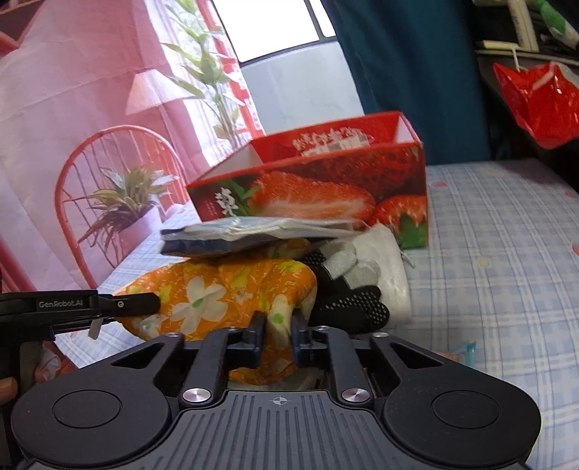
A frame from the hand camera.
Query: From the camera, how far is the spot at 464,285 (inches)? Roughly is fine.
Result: 9 in
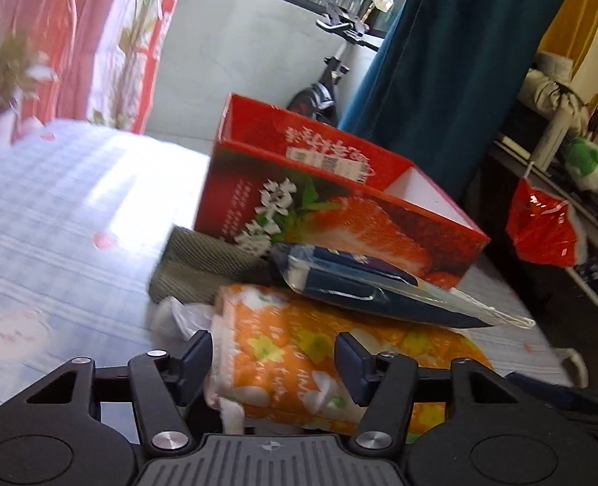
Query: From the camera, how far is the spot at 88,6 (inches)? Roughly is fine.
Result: 16 in
